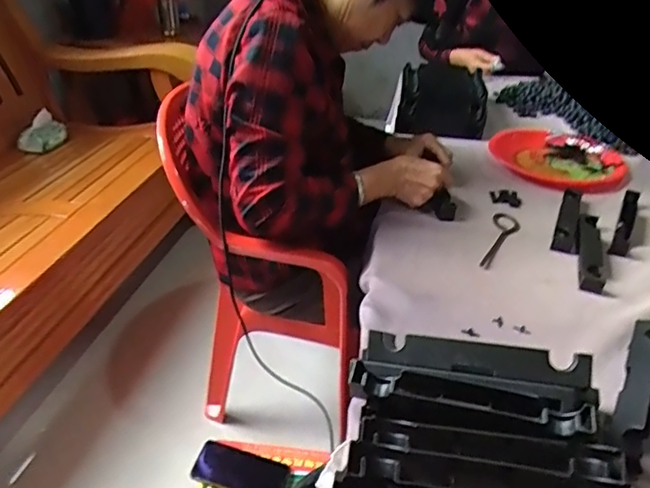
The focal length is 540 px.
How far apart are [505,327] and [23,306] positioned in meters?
0.946

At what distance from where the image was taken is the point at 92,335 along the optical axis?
1.427m

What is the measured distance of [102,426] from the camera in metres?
1.246

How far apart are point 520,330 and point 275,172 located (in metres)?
0.397

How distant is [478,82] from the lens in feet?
4.273

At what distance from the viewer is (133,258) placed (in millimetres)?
1517

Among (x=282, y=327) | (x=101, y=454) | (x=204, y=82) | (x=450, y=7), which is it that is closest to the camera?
(x=204, y=82)

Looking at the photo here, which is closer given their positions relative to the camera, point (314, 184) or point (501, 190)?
point (314, 184)

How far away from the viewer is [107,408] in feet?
4.245

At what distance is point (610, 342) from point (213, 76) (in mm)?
655

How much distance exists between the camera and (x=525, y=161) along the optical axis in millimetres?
1121

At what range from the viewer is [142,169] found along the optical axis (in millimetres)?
1578

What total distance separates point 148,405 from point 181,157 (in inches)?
26.04

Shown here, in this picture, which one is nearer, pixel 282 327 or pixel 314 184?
pixel 314 184

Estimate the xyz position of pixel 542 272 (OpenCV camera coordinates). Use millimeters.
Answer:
(317, 41, 785)

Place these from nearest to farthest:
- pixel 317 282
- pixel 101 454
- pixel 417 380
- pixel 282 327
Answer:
pixel 417 380
pixel 317 282
pixel 282 327
pixel 101 454

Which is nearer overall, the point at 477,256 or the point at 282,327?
the point at 477,256

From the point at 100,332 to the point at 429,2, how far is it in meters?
1.167

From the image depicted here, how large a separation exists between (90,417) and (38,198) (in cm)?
60.8

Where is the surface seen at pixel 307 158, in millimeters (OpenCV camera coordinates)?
(-28, -132, 835)

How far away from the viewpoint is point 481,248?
32.80 inches

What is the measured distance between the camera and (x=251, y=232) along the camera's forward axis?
83.8 centimetres

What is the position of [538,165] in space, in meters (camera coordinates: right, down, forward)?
(0.437, -0.161, 1.104)
